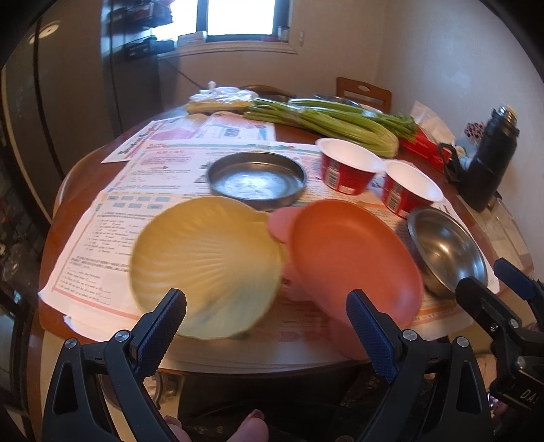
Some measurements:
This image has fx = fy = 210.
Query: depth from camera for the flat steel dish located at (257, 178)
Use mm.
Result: 300 mm
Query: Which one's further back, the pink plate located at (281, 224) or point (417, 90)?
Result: point (417, 90)
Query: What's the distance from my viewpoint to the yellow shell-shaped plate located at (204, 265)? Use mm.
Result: 194 mm
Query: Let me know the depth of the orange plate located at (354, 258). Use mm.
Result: 207 mm
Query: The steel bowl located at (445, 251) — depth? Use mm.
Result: 222 mm
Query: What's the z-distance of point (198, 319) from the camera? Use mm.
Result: 157 mm
